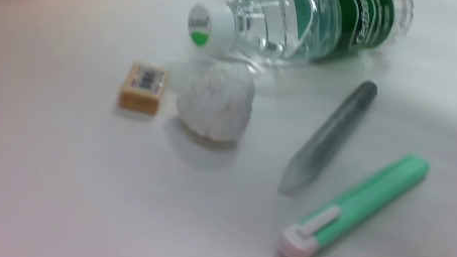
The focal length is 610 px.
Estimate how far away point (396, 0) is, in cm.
45.0
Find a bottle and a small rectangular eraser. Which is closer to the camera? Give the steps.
Bottle: at (300, 18), depth: about 40.0 cm
Small rectangular eraser: at (142, 88), depth: about 34.3 cm
Compare the depths: 34.3 < 40.0
Answer: small rectangular eraser
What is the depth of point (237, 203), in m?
0.305
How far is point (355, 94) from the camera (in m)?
0.398
